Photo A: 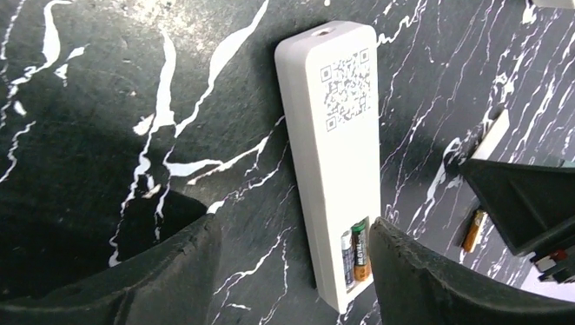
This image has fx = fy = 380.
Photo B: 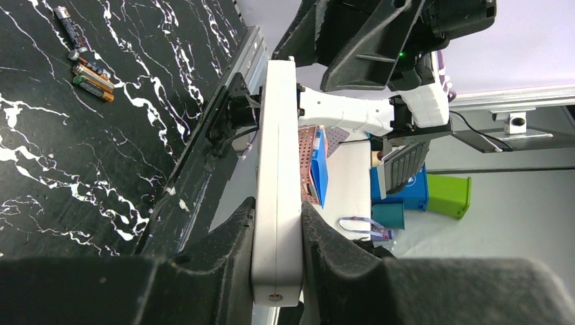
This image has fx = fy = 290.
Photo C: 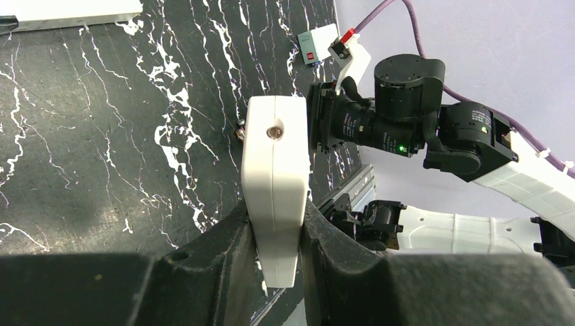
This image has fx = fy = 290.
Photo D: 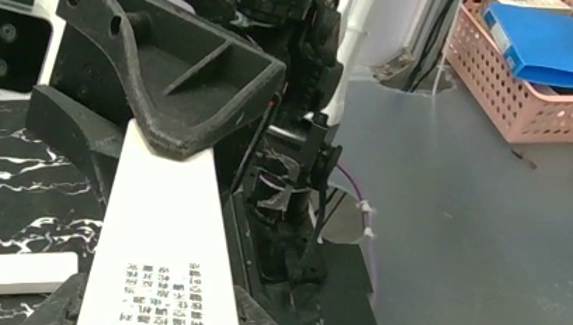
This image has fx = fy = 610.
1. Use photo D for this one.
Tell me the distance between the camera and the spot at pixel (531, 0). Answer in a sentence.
That's 99 centimetres.
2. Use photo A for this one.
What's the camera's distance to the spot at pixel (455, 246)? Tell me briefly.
34 centimetres or so.
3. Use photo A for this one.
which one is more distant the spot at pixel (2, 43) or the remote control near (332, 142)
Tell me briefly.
The remote control near (332, 142), I'd say.
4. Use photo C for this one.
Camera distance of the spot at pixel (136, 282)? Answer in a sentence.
It's about 3 centimetres away.
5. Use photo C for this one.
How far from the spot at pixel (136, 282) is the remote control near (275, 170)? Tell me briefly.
About 6 centimetres apart.
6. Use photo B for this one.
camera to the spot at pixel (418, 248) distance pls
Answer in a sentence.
It's roughly 257 centimetres from the lens.
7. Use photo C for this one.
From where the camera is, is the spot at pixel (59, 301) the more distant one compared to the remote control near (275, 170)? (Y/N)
N
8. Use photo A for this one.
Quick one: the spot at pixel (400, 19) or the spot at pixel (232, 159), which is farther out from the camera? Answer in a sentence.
It would be the spot at pixel (400, 19).
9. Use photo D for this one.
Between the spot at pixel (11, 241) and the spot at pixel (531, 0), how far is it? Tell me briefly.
Just about 81 centimetres.
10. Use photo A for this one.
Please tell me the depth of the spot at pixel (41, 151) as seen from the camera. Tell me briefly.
10 centimetres, roughly.
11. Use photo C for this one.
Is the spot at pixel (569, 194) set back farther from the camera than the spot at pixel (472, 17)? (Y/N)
N
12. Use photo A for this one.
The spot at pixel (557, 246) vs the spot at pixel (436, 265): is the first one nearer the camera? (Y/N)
N
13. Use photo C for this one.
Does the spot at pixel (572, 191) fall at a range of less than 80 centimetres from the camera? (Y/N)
Y
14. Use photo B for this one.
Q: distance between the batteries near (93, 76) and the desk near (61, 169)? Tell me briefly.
Somewhere around 10 centimetres.
